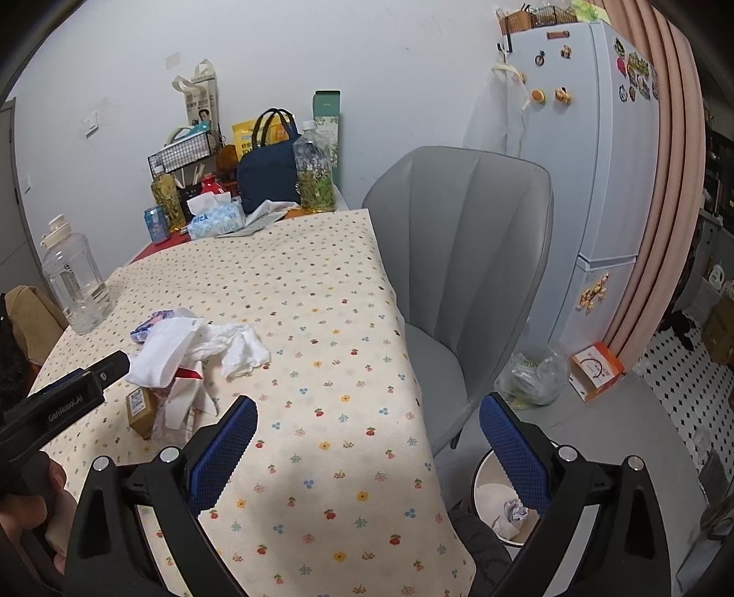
Question: Give an estimate of the distance between the spot at 419,319 and the bin at 493,501. (in inches) A rough figure will do.
Answer: ~21 inches.

Question: I need to know which is nearer the camera, the spot at 502,210 or the bin at 493,501.
Answer: The spot at 502,210.

Question: Compute the depth of the spot at 157,144 in camera coordinates. (in inches) A rough figure will do.
Answer: ~28 inches.

Question: please estimate depth for the spot at 250,351
(in inches) A rough figure will do.
Answer: ~11 inches.

Question: camera to the spot at 419,319 distance pls
(in inches) A rough figure will do.
Answer: ~29 inches.

Question: From the camera's point of view, which is nearer: the spot at 307,197 or the spot at 181,398?
Answer: The spot at 181,398.

Question: Not the pixel distance, the real one: how far is the spot at 157,144 from the spot at 502,210 (inches)? A rough figure will do.
Answer: ~47 inches.

Question: Depth to the spot at 427,124, please. (in inches) A rough figure will do.
Answer: ~36 inches.

